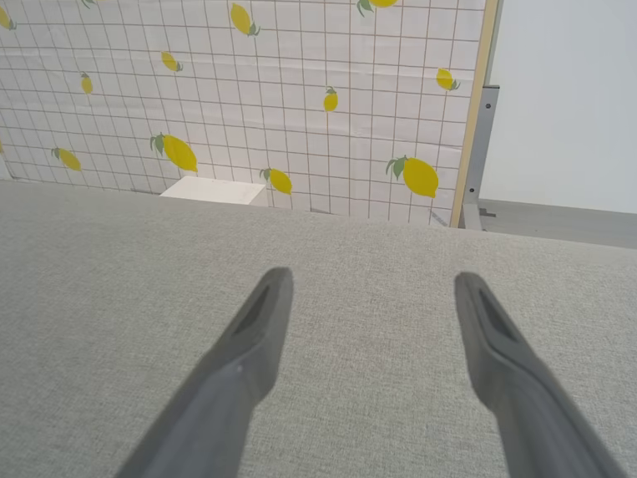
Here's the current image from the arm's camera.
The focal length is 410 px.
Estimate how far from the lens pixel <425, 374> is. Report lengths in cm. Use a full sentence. The depth of pixel <425, 374> is 26.2 cm.
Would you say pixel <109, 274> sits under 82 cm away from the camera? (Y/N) Y
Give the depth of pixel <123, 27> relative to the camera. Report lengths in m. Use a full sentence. From the lens, pixel <123, 27> is about 0.915 m away.
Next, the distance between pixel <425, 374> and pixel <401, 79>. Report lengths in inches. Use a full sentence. The direct distance between pixel <425, 374> and pixel <401, 79> works out to 27.3 in.
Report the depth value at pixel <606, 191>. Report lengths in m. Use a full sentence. Looking through the camera, pixel <606, 191> is about 0.988 m away.
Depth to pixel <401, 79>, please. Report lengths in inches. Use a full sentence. In this image, the depth of pixel <401, 79> is roughly 32.1 in.
